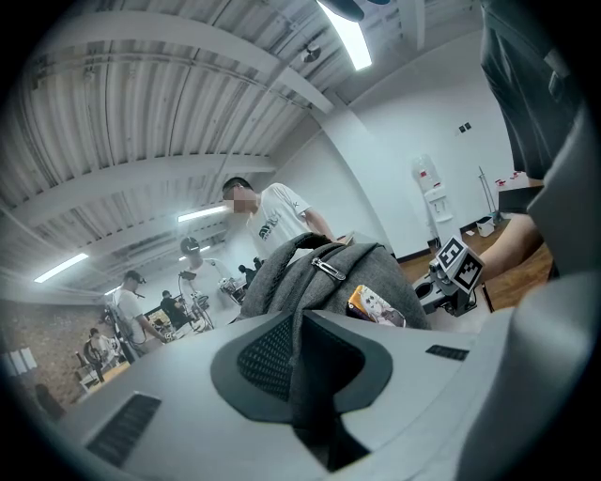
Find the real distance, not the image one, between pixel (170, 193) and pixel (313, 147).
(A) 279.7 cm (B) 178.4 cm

A

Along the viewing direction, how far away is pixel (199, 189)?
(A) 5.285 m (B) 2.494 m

B

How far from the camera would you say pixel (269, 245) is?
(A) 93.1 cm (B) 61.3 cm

A

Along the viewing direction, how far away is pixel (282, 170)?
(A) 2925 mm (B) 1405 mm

A

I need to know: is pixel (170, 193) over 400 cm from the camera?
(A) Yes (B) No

B

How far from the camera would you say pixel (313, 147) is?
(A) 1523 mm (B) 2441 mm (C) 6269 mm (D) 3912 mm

B

